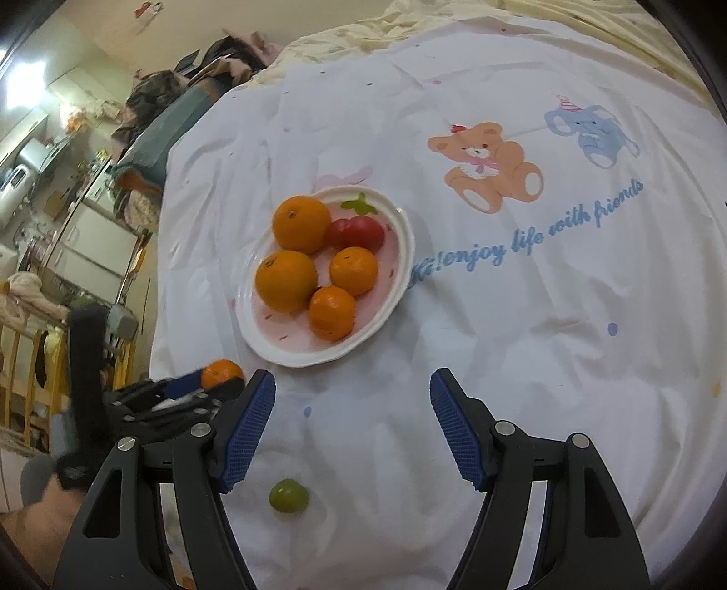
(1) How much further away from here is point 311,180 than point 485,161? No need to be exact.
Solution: 11cm
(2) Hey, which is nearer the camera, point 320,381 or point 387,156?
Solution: point 320,381
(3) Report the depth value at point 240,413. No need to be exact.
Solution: 8cm
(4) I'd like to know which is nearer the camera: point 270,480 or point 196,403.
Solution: point 196,403
